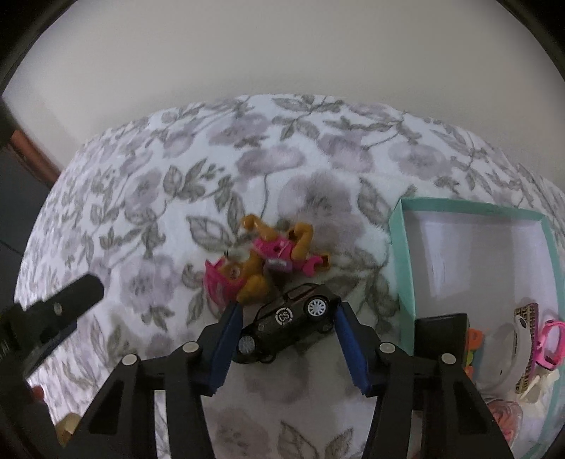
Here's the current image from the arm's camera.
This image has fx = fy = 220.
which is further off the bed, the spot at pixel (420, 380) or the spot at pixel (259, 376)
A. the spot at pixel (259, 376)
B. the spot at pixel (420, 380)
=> B
